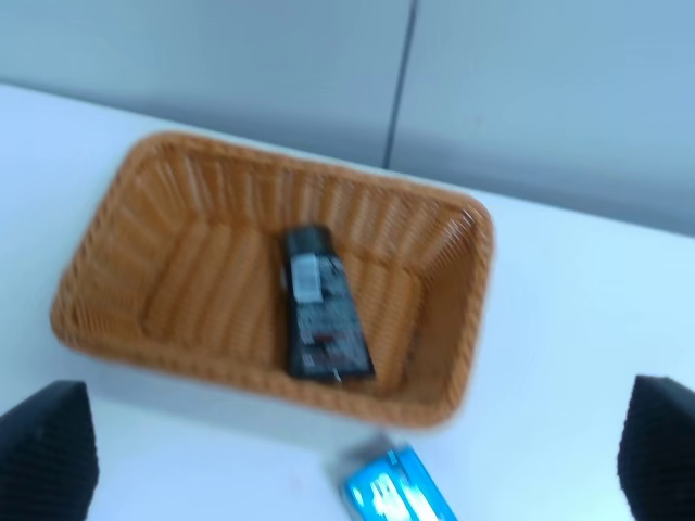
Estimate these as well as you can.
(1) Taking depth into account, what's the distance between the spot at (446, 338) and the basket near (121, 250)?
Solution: They're about 10.3 inches apart.
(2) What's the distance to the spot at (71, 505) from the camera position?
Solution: Looks like 4.2 inches.
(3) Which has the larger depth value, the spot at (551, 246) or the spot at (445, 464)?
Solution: The spot at (551, 246) is the more distant one.
